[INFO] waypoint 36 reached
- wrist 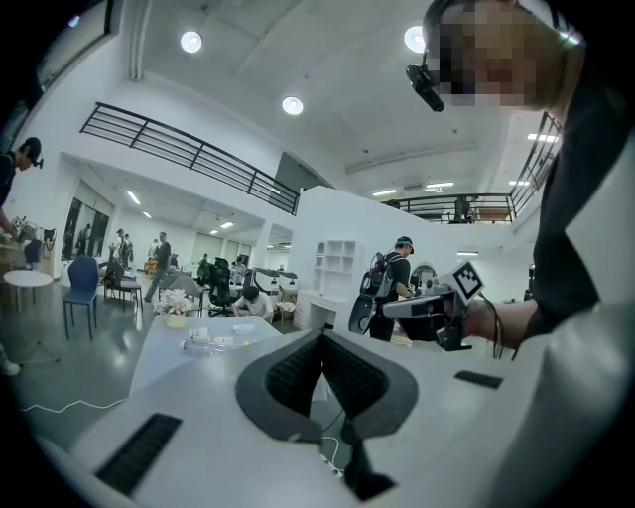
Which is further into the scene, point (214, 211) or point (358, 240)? Point (214, 211) is more distant.
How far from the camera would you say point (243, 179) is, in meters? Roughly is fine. About 3.3 m.
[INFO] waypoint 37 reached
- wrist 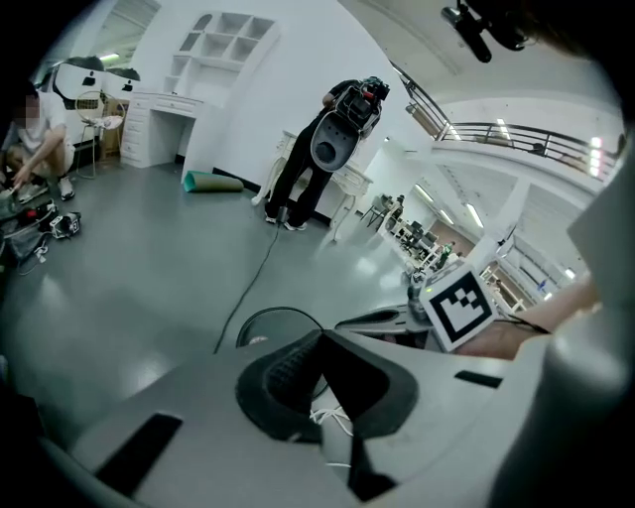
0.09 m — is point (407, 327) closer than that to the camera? No.
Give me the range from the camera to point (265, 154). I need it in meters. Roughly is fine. About 1.4 m from the camera.
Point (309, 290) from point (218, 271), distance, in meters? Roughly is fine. Somewhere around 0.5 m.
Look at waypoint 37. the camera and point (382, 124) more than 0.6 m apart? Yes.
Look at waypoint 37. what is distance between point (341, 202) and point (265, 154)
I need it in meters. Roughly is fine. They're about 1.1 m apart.
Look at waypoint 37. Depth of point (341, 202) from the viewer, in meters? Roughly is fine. The camera is 1.9 m from point (341, 202).
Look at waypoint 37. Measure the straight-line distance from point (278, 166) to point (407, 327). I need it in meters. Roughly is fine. Straight line: 1.5 m.
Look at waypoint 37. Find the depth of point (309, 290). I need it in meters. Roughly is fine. About 0.9 m.
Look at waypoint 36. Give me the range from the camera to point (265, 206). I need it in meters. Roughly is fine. Estimated at 3.7 m.
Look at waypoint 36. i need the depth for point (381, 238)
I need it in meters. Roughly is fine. Close to 2.6 m.
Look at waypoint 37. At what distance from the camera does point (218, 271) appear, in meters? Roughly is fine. Estimated at 0.6 m.
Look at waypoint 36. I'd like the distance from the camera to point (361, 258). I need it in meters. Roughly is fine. Looks like 2.8 m.
